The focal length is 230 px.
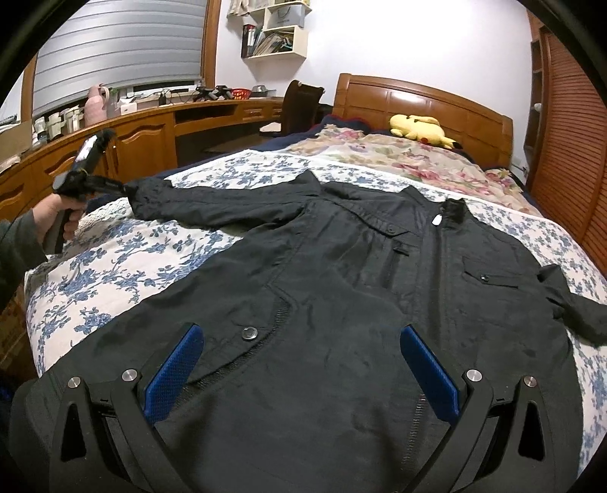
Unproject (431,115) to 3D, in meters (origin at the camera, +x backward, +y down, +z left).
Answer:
(-1.409, -1.100, -0.932)

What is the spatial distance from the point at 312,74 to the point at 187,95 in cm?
108.9

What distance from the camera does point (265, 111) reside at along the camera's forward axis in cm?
164.8

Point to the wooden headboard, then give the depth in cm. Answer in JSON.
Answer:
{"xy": [424, 102], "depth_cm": 139.4}

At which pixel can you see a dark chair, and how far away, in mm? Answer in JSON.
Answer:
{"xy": [301, 102], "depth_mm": 1248}

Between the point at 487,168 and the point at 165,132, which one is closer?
the point at 165,132

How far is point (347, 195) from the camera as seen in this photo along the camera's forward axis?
1.398ft

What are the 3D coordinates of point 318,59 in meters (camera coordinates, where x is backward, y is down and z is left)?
(-1.577, -1.775, -0.099)

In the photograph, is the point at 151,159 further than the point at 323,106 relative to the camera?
No

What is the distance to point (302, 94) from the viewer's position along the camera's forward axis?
1.208 meters

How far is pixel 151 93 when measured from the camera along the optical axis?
3.540ft

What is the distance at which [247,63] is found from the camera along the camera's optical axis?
1628 mm

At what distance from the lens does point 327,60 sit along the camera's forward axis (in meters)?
1.561

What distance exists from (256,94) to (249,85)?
14.9 cm

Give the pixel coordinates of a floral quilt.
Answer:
[398, 159]

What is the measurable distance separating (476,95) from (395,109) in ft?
2.343

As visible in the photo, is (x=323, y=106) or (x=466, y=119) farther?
(x=323, y=106)

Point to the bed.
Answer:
(113, 273)

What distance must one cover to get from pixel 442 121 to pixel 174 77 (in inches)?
78.20

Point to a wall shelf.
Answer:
(276, 34)

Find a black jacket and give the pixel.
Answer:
(341,303)

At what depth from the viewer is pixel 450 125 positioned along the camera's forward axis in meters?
1.370

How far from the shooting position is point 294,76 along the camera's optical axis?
176.1cm
